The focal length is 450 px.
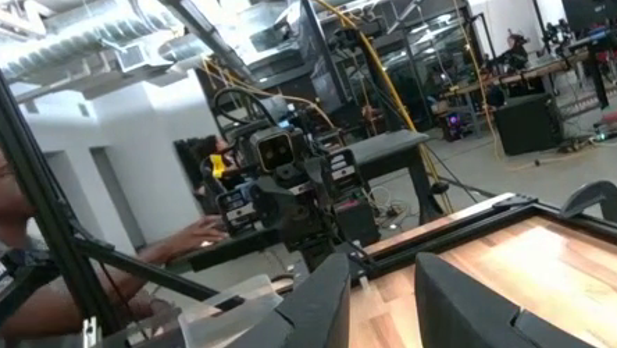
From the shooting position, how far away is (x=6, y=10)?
4017 mm

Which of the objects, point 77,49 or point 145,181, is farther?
point 145,181

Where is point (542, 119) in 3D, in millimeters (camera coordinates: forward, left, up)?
(4251, -2312, 542)

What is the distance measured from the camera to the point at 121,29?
14.685 feet

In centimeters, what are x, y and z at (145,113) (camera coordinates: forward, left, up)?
(534.8, 185.7, 68.7)

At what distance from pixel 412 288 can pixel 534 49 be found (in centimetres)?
514.9

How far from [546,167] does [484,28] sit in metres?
2.103

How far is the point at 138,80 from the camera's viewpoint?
17.461 ft

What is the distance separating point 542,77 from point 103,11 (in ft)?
14.543

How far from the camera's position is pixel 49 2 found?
4.191 meters

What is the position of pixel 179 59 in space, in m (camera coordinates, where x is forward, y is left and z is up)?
(5.178, 1.414, 1.271)

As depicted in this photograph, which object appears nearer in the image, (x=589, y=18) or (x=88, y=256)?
(x=88, y=256)

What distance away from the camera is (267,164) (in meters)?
0.604

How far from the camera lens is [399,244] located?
0.788 m

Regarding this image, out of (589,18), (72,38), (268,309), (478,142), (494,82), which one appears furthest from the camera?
(478,142)

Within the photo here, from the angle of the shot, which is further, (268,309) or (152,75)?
(152,75)

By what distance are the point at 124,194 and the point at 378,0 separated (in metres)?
3.705

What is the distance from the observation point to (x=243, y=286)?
0.738 metres

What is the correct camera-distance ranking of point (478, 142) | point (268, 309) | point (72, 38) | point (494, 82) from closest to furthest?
point (268, 309), point (72, 38), point (494, 82), point (478, 142)

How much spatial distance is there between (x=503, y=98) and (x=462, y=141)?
2.465 ft

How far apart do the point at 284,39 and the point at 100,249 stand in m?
4.215

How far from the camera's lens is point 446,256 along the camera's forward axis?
2.281ft

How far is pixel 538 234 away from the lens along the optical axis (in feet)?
2.113
